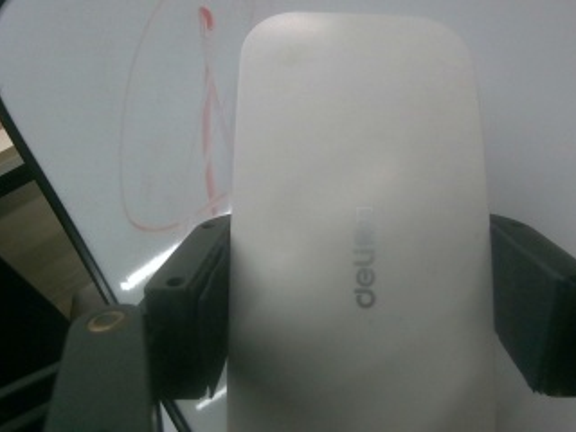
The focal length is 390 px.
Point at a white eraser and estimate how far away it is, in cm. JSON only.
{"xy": [360, 355], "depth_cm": 8.6}
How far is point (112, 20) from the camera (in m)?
0.124
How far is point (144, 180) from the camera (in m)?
0.120
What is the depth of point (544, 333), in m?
0.072
